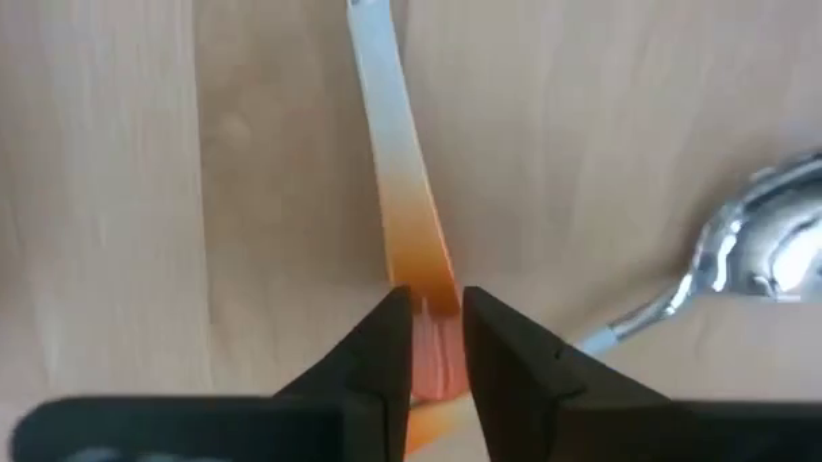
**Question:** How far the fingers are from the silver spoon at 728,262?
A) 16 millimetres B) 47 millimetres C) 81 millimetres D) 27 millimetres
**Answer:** C

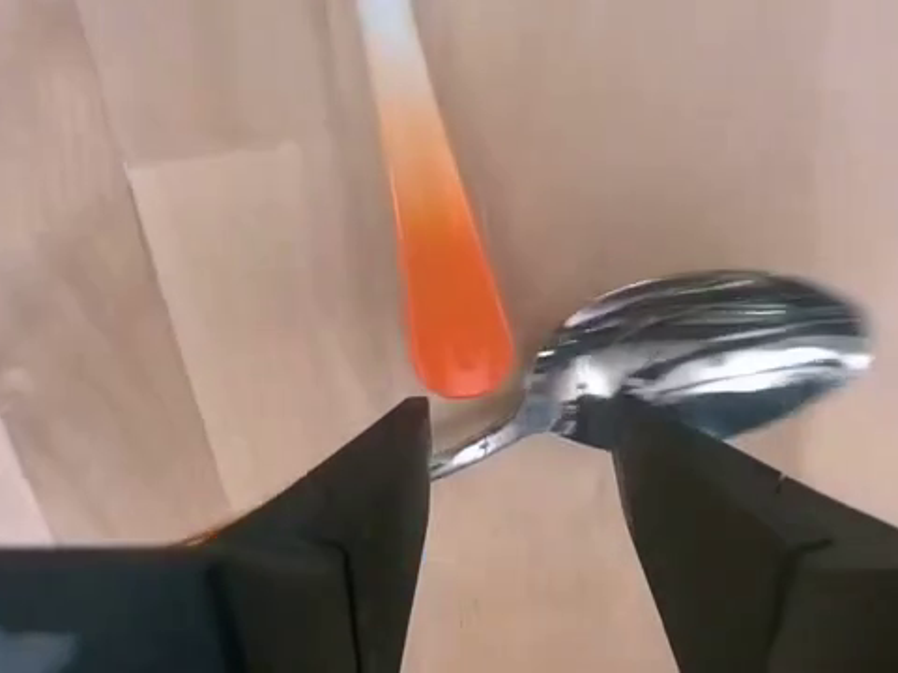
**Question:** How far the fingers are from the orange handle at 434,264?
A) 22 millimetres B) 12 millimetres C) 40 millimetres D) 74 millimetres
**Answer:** C

